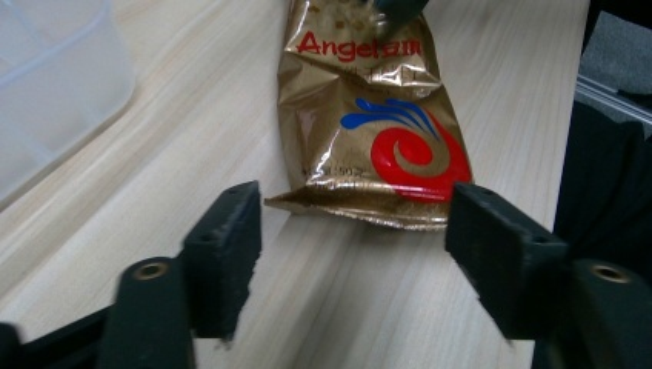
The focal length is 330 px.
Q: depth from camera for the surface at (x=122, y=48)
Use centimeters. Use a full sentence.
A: Along the camera's viewing axis, the surface at (x=122, y=48) is 15 cm out.
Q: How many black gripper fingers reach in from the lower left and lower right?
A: Two fingers
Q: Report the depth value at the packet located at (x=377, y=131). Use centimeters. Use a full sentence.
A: In this image, the depth of the packet located at (x=377, y=131) is roughly 15 cm.
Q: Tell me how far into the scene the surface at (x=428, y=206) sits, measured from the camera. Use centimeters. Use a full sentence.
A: The range from the camera to the surface at (x=428, y=206) is 14 cm.
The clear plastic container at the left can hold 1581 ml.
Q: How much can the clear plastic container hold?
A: The clear plastic container can hold 1581 ml.
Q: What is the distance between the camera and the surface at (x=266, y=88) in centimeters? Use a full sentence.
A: The camera's distance to the surface at (x=266, y=88) comes out to 18 cm.
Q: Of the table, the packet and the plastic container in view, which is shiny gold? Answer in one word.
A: Packet
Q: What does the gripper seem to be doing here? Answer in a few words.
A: Handling a foil snack bag
